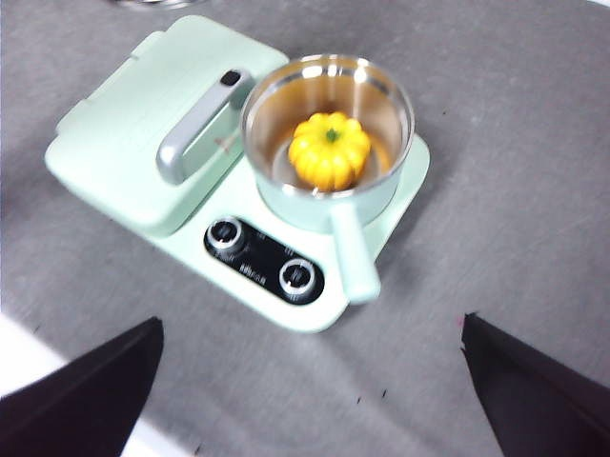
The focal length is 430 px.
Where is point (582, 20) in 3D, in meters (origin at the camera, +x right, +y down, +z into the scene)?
(0.387, -0.297, 0.614)

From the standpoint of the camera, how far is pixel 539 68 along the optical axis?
0.582 metres

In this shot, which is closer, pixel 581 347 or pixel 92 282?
pixel 581 347

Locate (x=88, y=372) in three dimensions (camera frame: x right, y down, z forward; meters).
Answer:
(-0.046, 0.030, 0.089)

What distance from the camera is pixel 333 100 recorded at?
1.400ft

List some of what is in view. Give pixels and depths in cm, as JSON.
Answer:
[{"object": "grey tabletop", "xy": [516, 189], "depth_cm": 51.1}, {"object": "open steamer", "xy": [328, 144], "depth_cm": 41.0}]

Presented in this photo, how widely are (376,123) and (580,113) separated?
31.3 centimetres

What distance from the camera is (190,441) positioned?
0.413 meters

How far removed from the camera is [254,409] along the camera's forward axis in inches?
16.62

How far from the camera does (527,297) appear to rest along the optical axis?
0.459 m

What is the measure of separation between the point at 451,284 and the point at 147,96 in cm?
38.8

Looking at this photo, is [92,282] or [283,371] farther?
[92,282]

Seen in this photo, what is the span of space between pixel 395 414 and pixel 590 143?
405 millimetres

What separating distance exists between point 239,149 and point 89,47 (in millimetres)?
338

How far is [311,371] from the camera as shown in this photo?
43.5 cm

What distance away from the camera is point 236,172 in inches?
18.33

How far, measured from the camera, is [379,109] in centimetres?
40.5

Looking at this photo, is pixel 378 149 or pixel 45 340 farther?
pixel 45 340
